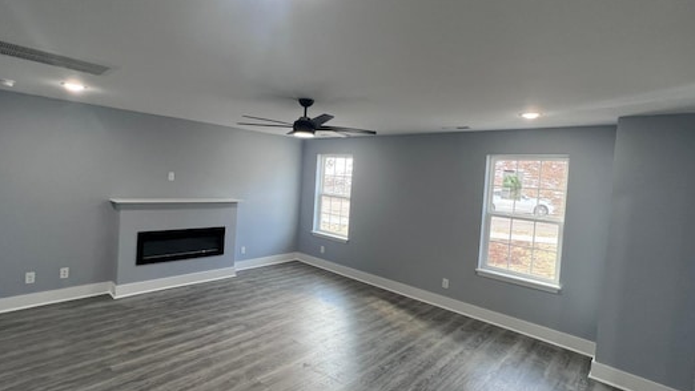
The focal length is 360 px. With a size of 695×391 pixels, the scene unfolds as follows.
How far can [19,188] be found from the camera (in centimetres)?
389

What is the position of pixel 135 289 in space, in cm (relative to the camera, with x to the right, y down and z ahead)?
(-283, 125, 469)

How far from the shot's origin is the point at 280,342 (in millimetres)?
3686

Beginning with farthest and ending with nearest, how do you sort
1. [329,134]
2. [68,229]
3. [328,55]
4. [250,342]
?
[329,134] → [68,229] → [250,342] → [328,55]

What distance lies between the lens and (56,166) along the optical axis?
413 centimetres

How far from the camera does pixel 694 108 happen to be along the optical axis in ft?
9.56

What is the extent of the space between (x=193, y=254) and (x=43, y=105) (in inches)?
103

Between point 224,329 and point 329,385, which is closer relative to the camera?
point 329,385

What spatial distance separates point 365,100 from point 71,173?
3732 mm

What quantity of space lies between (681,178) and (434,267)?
284 cm

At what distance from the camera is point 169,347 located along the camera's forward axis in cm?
340

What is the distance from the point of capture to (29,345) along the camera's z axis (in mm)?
3248

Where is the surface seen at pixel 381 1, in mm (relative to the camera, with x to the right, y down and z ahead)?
(133, -773, 1410)

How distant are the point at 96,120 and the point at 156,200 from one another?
125cm

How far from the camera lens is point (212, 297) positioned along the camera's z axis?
4.78 meters

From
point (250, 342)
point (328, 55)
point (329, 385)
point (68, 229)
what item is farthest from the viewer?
point (68, 229)

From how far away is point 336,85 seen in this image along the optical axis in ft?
9.10

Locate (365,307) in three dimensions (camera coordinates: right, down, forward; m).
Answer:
(0.23, 1.50, 4.83)

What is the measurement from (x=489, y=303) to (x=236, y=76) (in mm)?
4031

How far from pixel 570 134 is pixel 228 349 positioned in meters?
4.29

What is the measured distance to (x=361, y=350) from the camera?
12.0 feet

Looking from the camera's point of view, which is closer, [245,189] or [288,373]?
[288,373]

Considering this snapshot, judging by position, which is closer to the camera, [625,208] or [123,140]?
[625,208]
